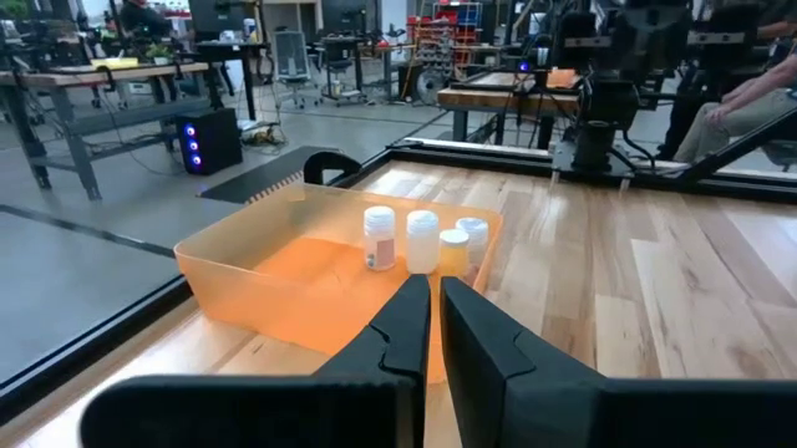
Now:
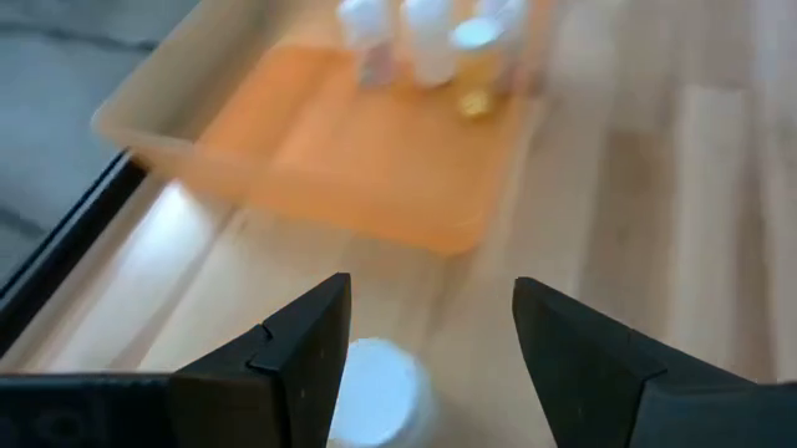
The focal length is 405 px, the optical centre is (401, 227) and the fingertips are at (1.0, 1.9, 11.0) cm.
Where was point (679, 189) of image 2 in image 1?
[598, 355]
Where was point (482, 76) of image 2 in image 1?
[457, 267]
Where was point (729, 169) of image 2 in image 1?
[631, 346]
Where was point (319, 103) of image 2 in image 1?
[335, 272]
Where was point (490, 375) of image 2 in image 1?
out of view
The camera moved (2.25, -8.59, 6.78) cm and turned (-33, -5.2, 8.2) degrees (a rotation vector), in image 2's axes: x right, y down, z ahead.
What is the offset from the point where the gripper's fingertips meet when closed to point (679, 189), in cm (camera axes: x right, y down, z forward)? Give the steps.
In image 1: (598, 355)
Lens distortion: small
Corrected for the turn = (598, 355) rotated by (33, 5.2, -8.2) degrees = (648, 81)
Shift in y = 81 - 189 = -108 px
Pixels from centre = 81 - 227 = -146 px
Depth = (focal length * move down - pixels from centre * move ahead) / shift = (405 * (-8.59) - (-146) * 6.78) / (-108) = (-3478.95 - (-989.88)) / (-108) = -2489.07 / (-108) = 23.0 cm
Right of the camera: about 16.0 cm
Down from the camera: about -2.2 cm
From the fingertips = (right, down, depth) - fingertips = (16.0, -2.2, 23.0) - (1.0, 1.9, 11.0) = (15.0, -4.1, 12.0) cm
Between the fingers? no
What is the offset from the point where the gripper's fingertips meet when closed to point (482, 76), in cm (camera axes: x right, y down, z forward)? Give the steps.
In image 1: (457, 267)
Lens distortion: small
Corrected for the turn = (457, 267) rotated by (33, 5.2, -8.2) degrees = (493, 3)
Shift in y = 3 - 76 = -73 px
Pixels from centre = 3 - 227 = -224 px
Depth = (focal length * move down - pixels from centre * move ahead) / shift = (405 * (-8.59) - (-224) * 6.78) / (-73) = (-3478.95 - (-1518.72)) / (-73) = -1960.23 / (-73) = 26.9 cm
Right of the camera = (x - centre x) * depth / focal length = (482 - 401) * 26.9 / 405 = 5.4 cm
Down from the camera = (y - centre y) * depth / focal length = (76 - 227) * 26.9 / 405 = -10.0 cm
From the fingertips = (right, down, depth) - fingertips = (5.4, -10.0, 26.9) - (1.0, 1.9, 11.0) = (4.4, -11.9, 15.9) cm
Between the fingers? no
